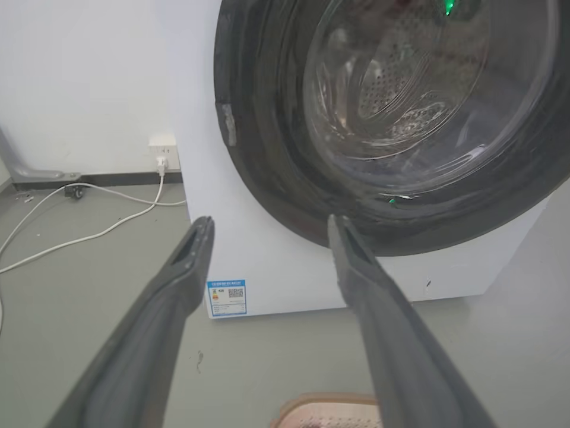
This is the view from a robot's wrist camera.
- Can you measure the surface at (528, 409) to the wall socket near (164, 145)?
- roughly 1129 millimetres
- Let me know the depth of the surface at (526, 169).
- roughly 391 millimetres
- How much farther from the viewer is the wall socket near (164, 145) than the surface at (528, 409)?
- roughly 475 millimetres
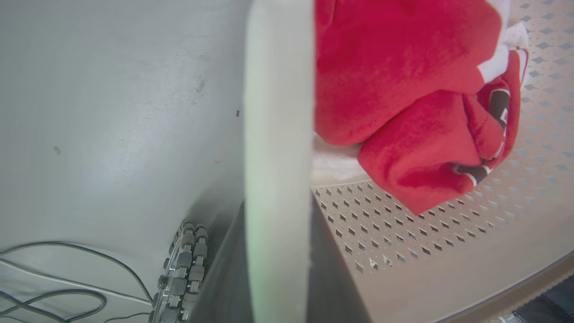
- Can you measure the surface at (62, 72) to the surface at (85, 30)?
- roughly 63 millimetres
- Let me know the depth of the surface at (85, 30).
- roughly 250 millimetres
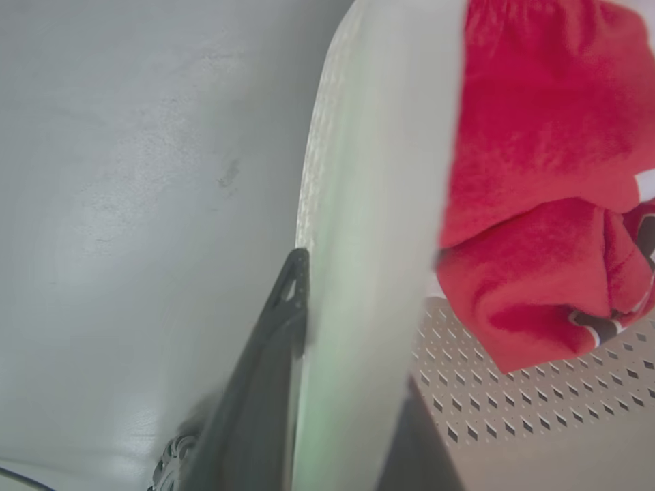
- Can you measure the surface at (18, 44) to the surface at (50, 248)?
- roughly 113 millimetres
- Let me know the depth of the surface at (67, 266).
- roughly 208 millimetres
